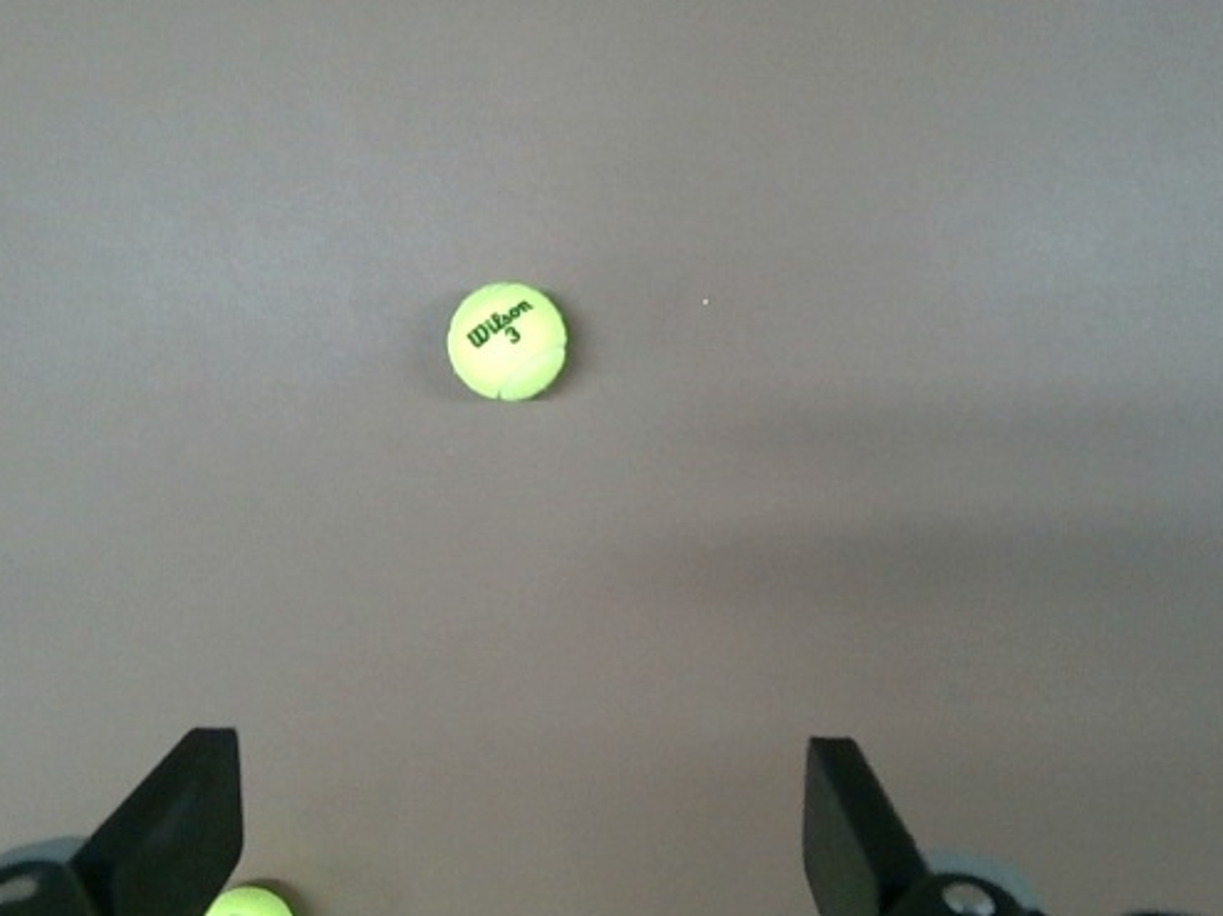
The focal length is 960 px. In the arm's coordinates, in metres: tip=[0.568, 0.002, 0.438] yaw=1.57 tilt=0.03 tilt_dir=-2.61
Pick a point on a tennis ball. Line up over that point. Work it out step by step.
Tennis ball: at (508, 330)
Going straight down, the gripper lands at: (581, 485)
Error right in the picture ~ -0.037 m
Error up in the picture ~ 0.095 m
Picture right, in the arm's axes = (cos(yaw), sin(yaw)) = (cos(1.57), sin(1.57)) = (0.001, 1.000)
Picture up, in the arm's axes = (-sin(yaw), cos(yaw)) = (-1.000, 0.001)
Move = error right * picture right + error up * picture up = -0.037 * (0.001, 1.000) + 0.095 * (-1.000, 0.001) = (-0.095, -0.037) m
Target = tip + move = (0.568, 0.002) + (-0.095, -0.037) = (0.473, -0.035) m
Length of the move = sqrt((-0.095)**2 + (-0.037)**2) = 0.102 m
Lined up before moving (within 0.02 m)? 0.102 >= 0.02, so no
